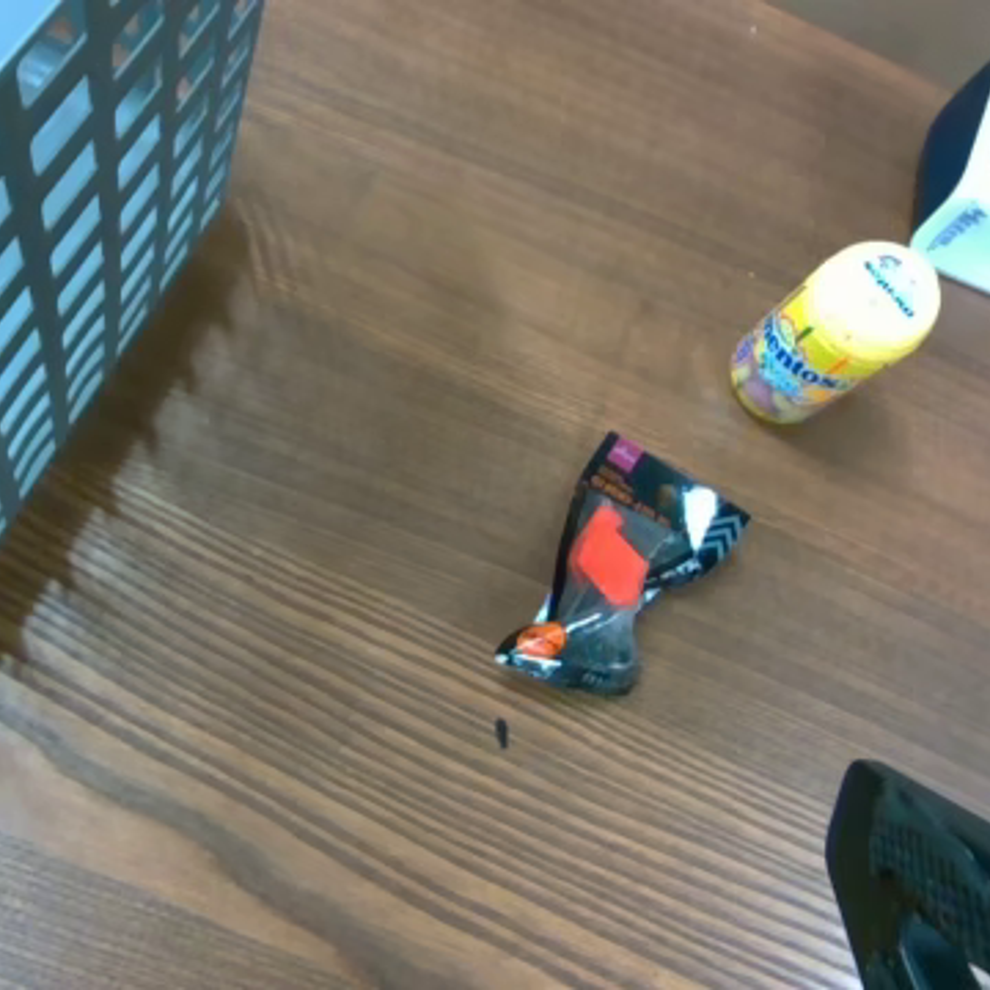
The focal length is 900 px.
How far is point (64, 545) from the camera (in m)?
0.393
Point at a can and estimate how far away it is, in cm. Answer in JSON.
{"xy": [853, 320], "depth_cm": 40.7}
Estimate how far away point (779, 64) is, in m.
0.595
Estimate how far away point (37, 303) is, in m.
0.254
